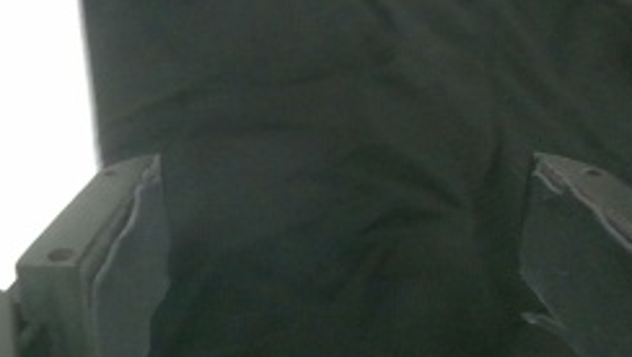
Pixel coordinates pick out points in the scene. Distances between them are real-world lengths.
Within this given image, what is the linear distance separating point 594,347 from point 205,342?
9.6 cm

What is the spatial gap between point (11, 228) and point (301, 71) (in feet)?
0.329

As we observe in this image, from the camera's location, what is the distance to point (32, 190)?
0.474 ft

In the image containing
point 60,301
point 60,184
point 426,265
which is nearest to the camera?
point 60,301

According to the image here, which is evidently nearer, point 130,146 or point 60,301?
point 60,301

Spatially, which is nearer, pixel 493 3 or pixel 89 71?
pixel 89 71

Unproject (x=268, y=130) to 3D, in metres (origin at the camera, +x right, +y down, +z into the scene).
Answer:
(-0.015, -0.015, 0.177)

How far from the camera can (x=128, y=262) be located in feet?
0.257

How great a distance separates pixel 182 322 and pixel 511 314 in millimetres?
101

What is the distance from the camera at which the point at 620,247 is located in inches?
3.08

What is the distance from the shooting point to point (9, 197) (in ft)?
0.466

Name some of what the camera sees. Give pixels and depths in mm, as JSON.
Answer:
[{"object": "cloth", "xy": [361, 107], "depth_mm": 190}]

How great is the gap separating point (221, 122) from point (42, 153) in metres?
0.052

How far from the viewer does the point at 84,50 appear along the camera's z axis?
16.6 centimetres

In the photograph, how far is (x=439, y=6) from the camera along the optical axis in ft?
0.728

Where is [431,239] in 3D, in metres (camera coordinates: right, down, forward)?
(0.036, 0.019, 0.181)

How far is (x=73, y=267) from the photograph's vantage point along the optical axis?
65mm

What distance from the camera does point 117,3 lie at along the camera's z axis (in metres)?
0.177
